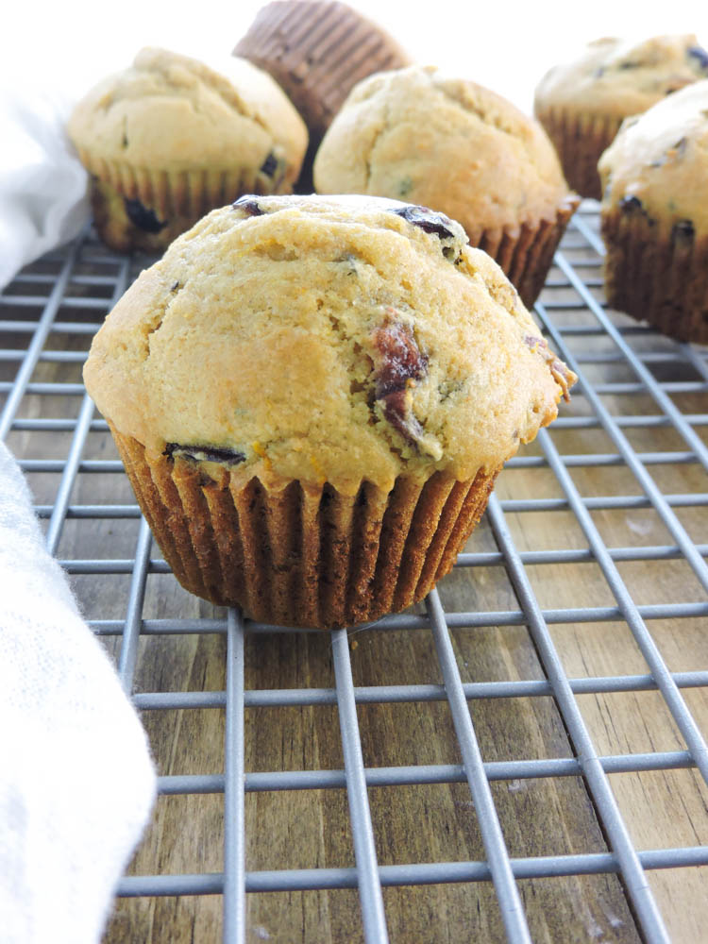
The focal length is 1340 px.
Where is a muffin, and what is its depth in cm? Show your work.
Location: (318, 400)
Endpoints: (137, 491), (522, 306)
Apparent size = sqrt((522 - 137)^2 + (491 - 306)^2) = 427 px
True size ≈ 6.8 cm
Depth = focal length * true size / apparent size = 1340 * 6.8 / 427 = 21.3 cm
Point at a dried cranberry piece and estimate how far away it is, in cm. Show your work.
Location: (398, 375)
Endpoints: (392, 318), (407, 438)
Apparent size = sqrt((407 - 392)^2 + (438 - 318)^2) = 121 px
True size ≈ 1.9 cm
Depth = focal length * true size / apparent size = 1340 * 1.9 / 121 = 21.0 cm
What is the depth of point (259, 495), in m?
0.21
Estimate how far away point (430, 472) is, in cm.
21.3
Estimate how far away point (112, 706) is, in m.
0.19
